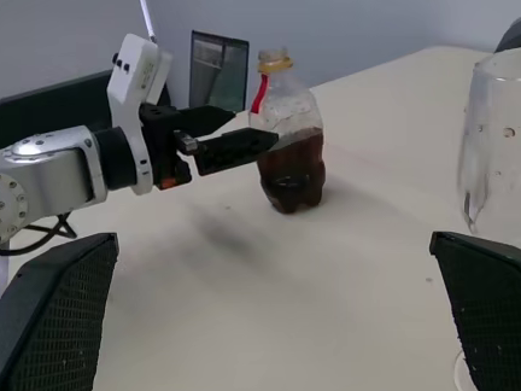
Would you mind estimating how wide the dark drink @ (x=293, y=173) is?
Approximately 2.4 inches.
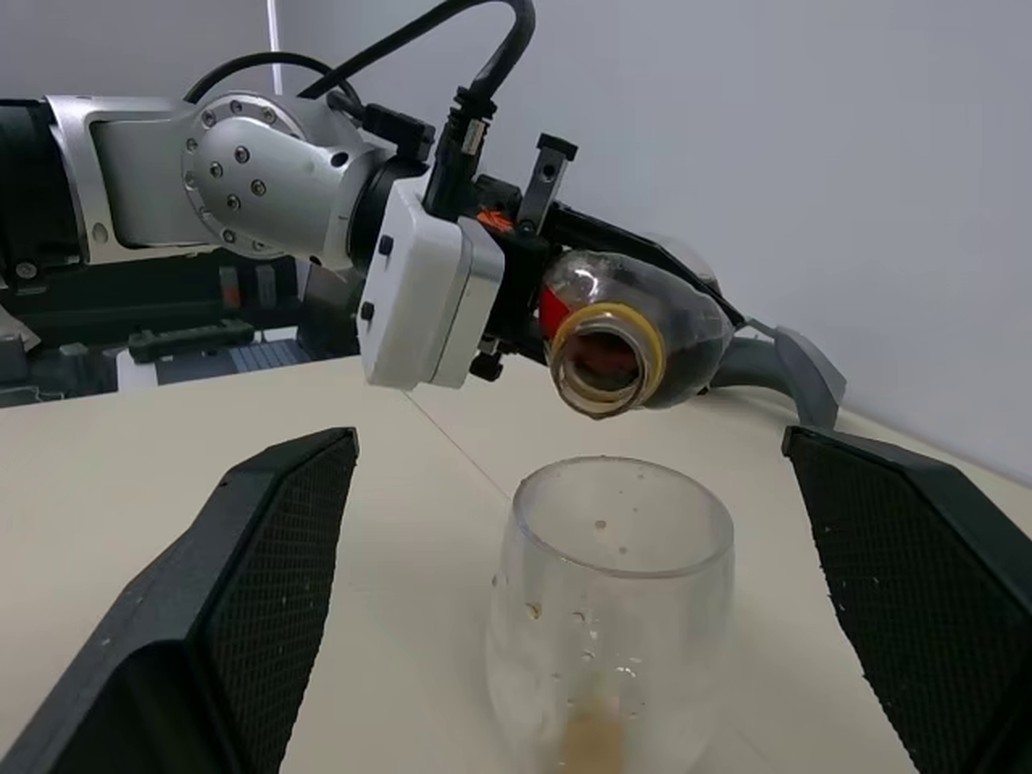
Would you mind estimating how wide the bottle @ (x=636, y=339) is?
Approximately 2.2 inches.
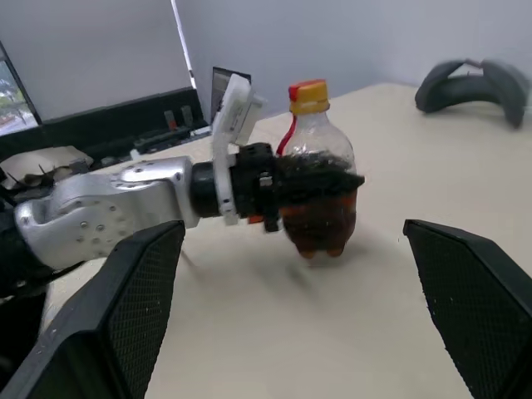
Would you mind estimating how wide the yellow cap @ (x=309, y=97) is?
Approximately 1.1 inches.
